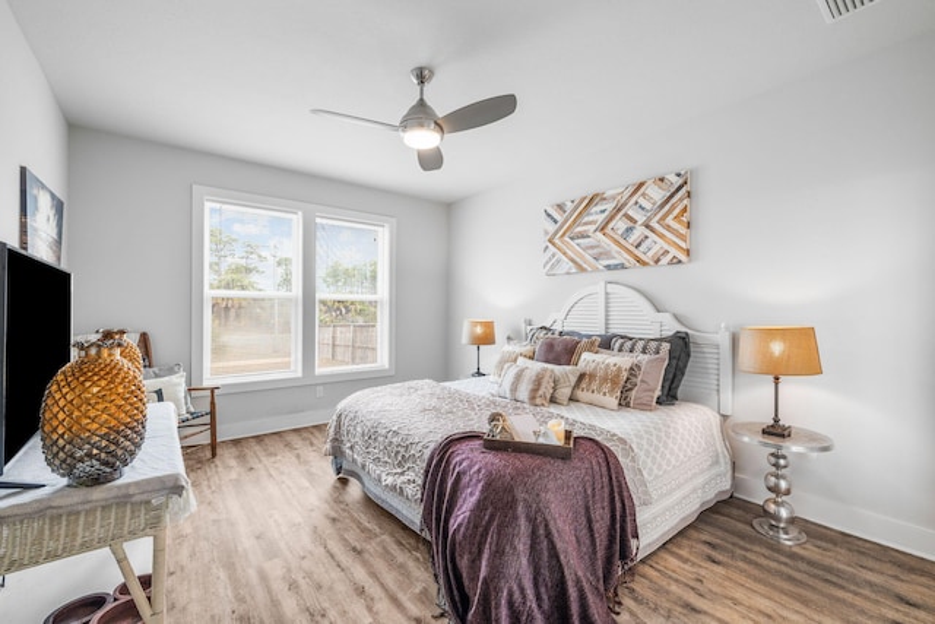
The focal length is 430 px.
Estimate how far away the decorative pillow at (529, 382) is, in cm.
293.2
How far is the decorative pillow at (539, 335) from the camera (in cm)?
384.4
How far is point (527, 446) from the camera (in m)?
1.817
